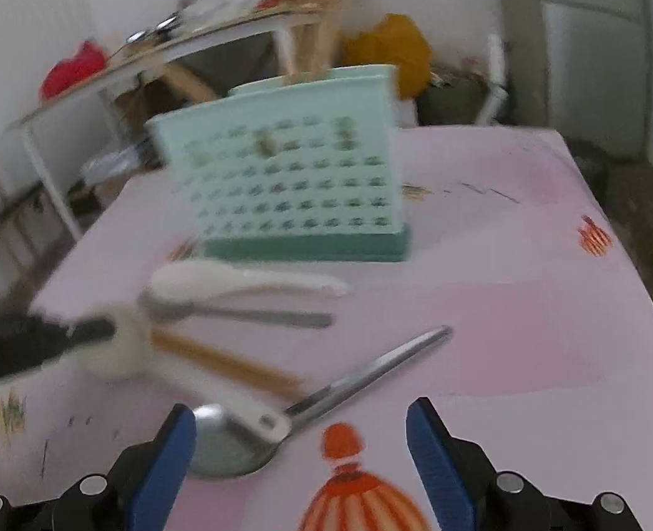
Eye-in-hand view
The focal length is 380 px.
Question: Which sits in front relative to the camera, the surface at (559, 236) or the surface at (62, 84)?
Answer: surface at (559, 236)

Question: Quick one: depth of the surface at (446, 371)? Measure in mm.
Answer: 209

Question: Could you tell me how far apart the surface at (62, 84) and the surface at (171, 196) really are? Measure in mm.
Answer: 1076

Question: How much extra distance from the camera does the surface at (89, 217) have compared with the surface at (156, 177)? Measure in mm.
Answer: 1233

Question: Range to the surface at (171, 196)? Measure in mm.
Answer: 517

